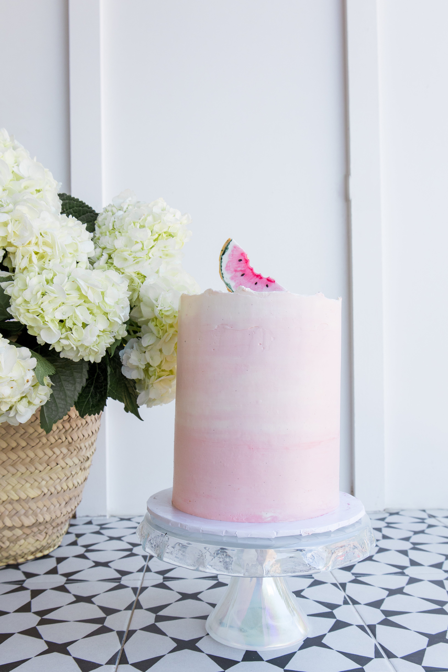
Edge to edge, the tall round layer cake seen at (257, 406) spans 6.0 inches.
In reality, between the glass cake stand and the watermelon slice cake topper, the bigger object is the glass cake stand.
The segment joining the tall round layer cake seen at (257, 406) and the watermelon slice cake topper seen at (242, 271) has a length of 6.7 inches.
Measured end to end, the tall round layer cake seen at (257, 406) is approximately 8.5 inches.
Checking the white cake board against the watermelon slice cake topper, the one with less depth is the white cake board.
